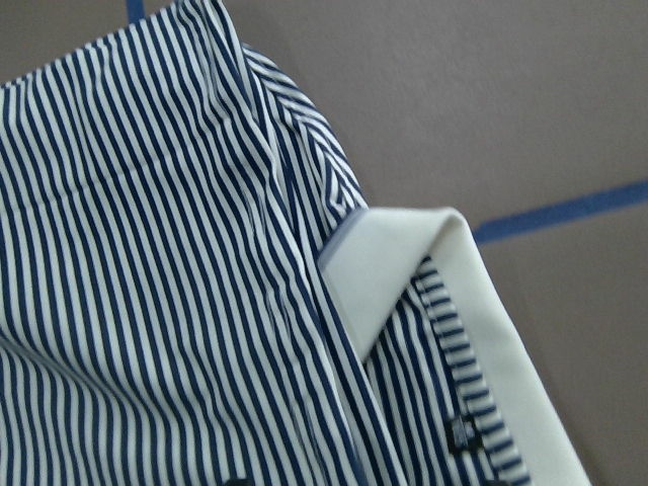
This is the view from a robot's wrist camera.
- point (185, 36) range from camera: 24cm
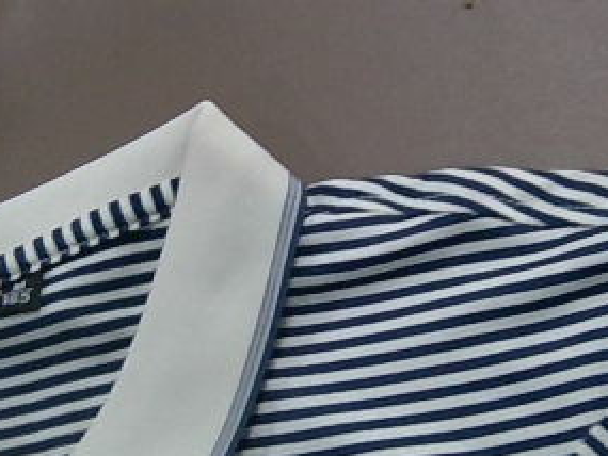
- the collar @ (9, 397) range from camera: 30cm
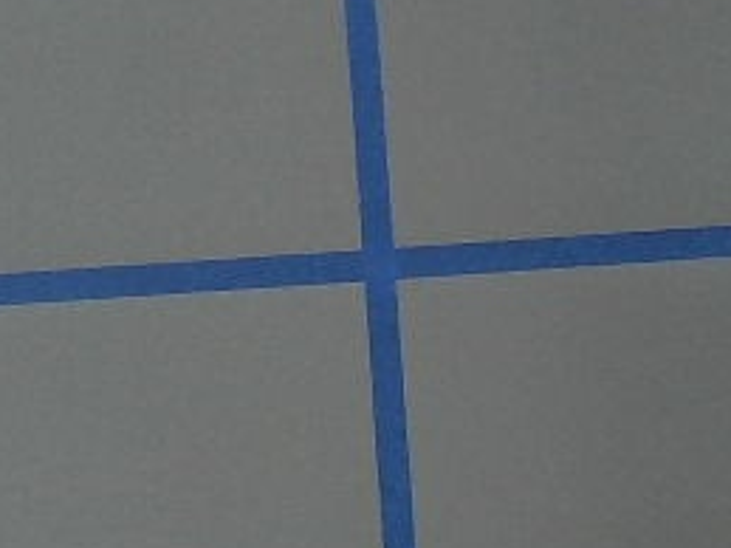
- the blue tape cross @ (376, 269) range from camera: 41cm
